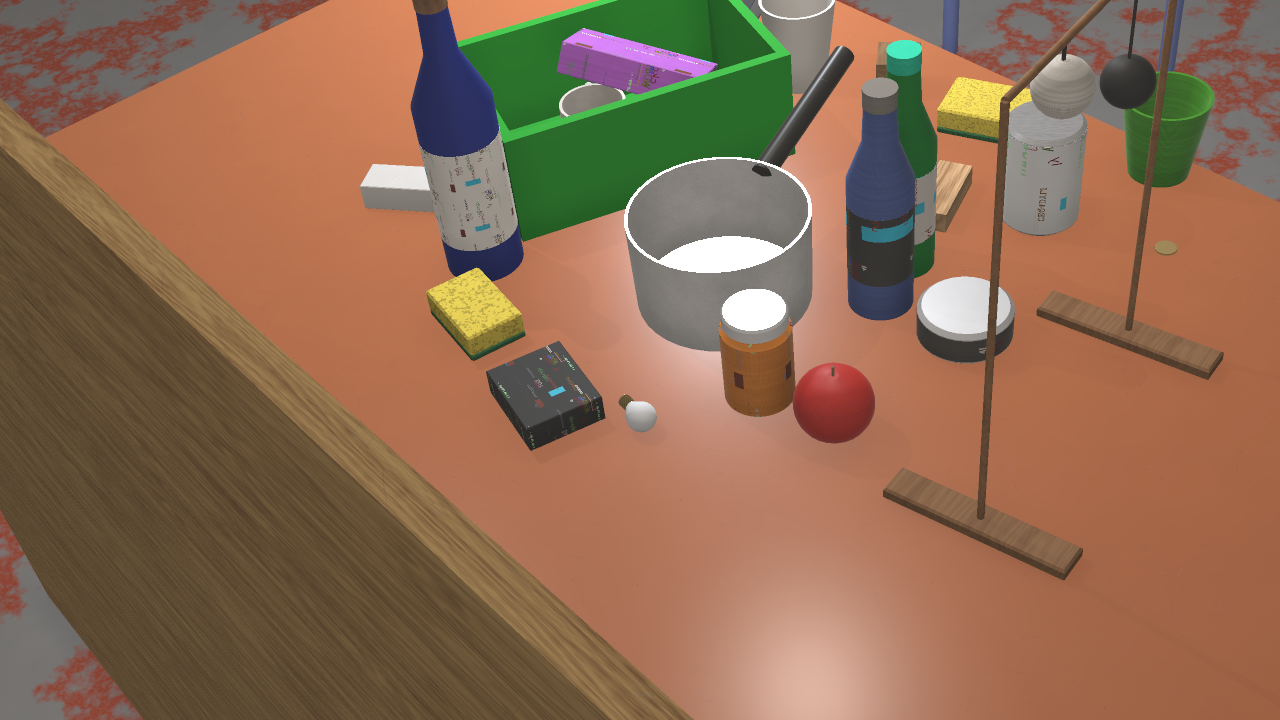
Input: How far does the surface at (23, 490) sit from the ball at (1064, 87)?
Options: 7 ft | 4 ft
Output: 4 ft
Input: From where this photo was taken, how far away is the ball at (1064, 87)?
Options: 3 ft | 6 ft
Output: 3 ft
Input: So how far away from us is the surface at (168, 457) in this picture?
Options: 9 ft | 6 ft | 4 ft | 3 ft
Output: 3 ft
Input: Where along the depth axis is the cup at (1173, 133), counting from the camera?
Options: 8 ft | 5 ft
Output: 5 ft
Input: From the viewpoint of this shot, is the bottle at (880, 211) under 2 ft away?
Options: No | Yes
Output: No
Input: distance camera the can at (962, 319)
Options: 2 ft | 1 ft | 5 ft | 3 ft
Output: 5 ft
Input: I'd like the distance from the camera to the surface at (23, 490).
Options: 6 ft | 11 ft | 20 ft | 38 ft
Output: 6 ft
